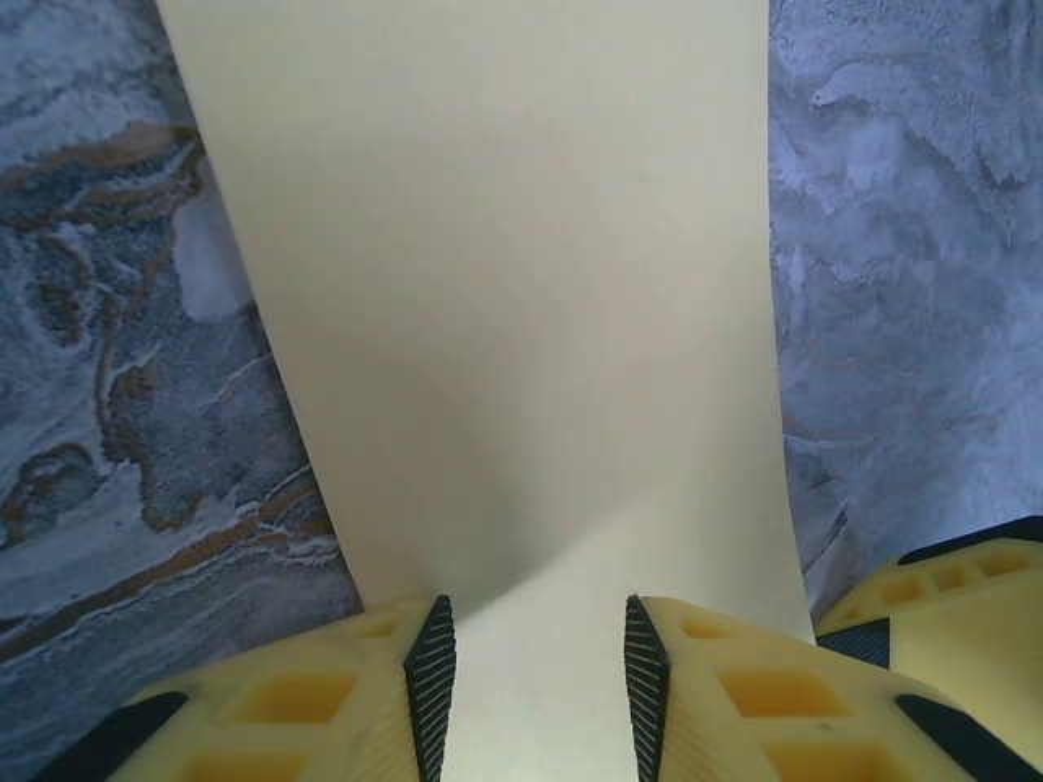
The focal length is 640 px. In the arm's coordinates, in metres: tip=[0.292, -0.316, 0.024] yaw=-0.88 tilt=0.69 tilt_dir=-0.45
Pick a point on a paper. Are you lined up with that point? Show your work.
Paper: pixel (497, 204)
Spot straight below the gripper: (500, 605)
Gap right in the picture ≈ -0.001 m
Gap up in the picture ≈ 0.060 m
Picture right, in the arm's axes = (cos(yaw), sin(yaw)) = (cos(-0.88), sin(-0.88)) = (0.637, -0.771)
Picture up, in the arm's axes = (-sin(yaw), cos(yaw)) = (0.771, 0.637)
Move = gap right · picture right + gap up · picture up = -0.001 · (0.637, -0.771) + 0.060 · (0.771, 0.637) = (0.046, 0.039) m
Target = tip + move = (0.292, -0.316) + (0.046, 0.039) = (0.338, -0.277) m
Length of the move = √(0.046² + 0.039²) = 0.060 m
Lined up (within 0.02 m)? 0.060 ≥ 0.02, so no
